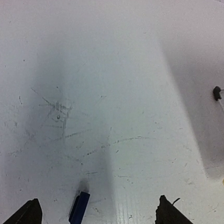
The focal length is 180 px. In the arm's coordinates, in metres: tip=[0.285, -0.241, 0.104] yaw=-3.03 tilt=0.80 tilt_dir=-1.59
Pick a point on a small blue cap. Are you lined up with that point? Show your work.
Small blue cap: at (79, 209)
Where the gripper would land if lowered vertically: (88, 196)
Error right in the picture ≈ -0.011 m
Error up in the picture ≈ -0.016 m
Picture right, in the arm's axes = (cos(yaw), sin(yaw)) = (cos(-3.03), sin(-3.03)) = (-0.994, -0.111)
Picture up, in the arm's axes = (-sin(yaw), cos(yaw)) = (0.111, -0.994)
Move = error right · picture right + error up · picture up = -0.011 · (-0.994, -0.111) + (-0.016) · (0.111, -0.994) = (0.009, 0.017) m
Goal = tip + move = (0.285, -0.241) + (0.009, 0.017) = (0.294, -0.224) m
Length of the move = √(0.009² + 0.017²) = 0.019 m
Lined up (within 0.02 m)? 0.019 < 0.02, so yes
